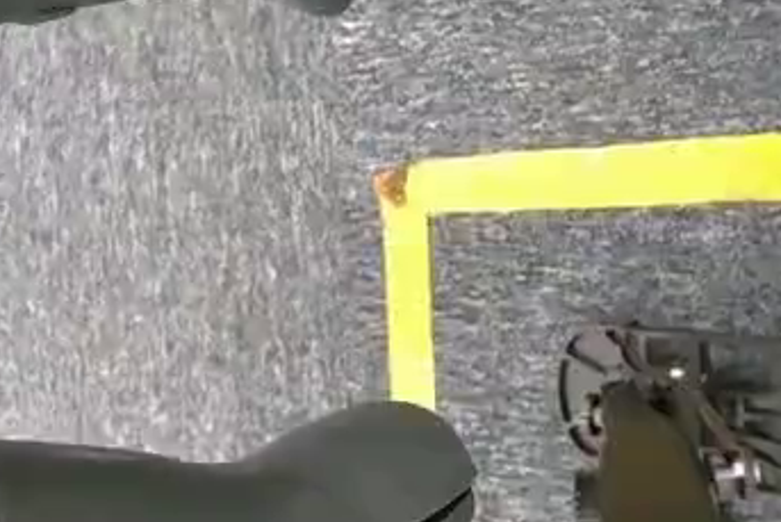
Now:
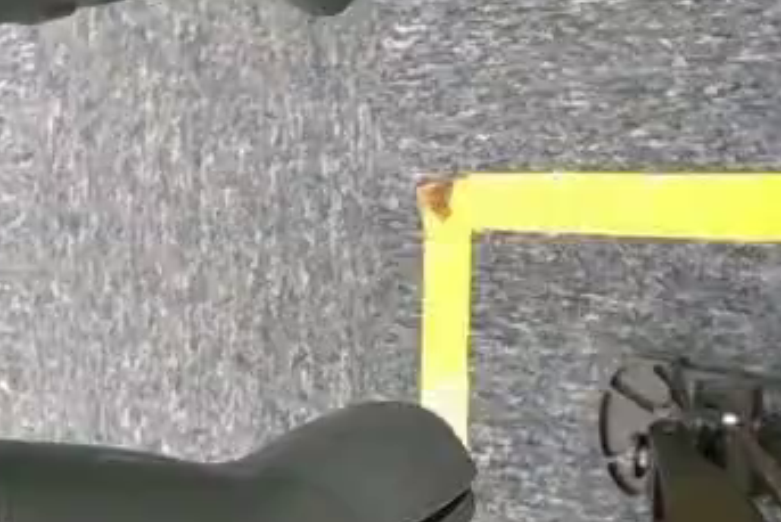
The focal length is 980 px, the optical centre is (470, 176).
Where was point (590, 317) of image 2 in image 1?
[545, 290]
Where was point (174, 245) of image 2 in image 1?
[144, 252]
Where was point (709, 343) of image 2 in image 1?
[657, 304]
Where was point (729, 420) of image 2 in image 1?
[677, 375]
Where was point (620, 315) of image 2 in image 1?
[573, 285]
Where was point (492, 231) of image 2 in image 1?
[447, 214]
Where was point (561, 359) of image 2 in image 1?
[520, 332]
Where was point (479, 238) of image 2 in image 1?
[435, 221]
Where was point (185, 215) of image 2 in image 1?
[153, 222]
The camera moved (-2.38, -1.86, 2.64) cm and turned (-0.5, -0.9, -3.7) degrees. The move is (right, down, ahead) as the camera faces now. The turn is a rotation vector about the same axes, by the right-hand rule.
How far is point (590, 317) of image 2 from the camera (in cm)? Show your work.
In image 1: (545, 290)
Lens distortion: small
With the camera's turn undone = (545, 290) rotated by (0.5, 0.9, 3.7) degrees = (553, 287)
Parallax in x = 553 - 590 = -37 px
Pixels from centre = 553 - 470 = 83 px
Depth = (focal length * move right - pixels from centre * move ahead) / parallax = (980 * (-2.38) - 83 * 2.64) / (-37) = (-2332.4 - 219.12) / (-37) = -2551.52 / (-37) = 69.0 cm
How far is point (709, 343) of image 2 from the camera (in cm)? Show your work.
In image 1: (657, 304)
Lens distortion: small
With the camera's turn undone = (657, 304) rotated by (0.5, 0.9, 3.7) degrees = (664, 308)
Parallax in x = 664 - 709 = -45 px
Pixels from centre = 664 - 470 = 194 px
Depth = (focal length * move right - pixels from centre * move ahead) / parallax = (980 * (-2.38) - 194 * 2.64) / (-45) = (-2332.4 - 512.16) / (-45) = -2844.56 / (-45) = 63.2 cm
